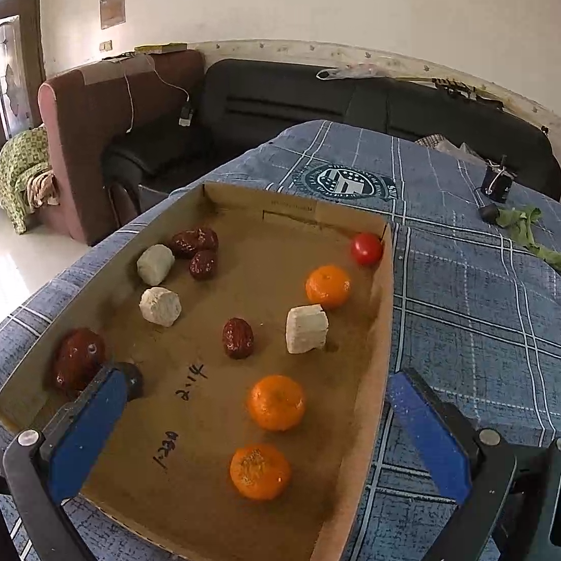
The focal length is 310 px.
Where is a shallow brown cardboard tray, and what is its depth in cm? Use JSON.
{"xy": [381, 322], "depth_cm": 20.5}
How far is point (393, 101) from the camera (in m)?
1.083
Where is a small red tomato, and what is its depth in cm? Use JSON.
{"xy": [366, 248], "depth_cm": 27.2}
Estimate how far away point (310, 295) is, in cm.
23.3
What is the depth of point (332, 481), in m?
0.144
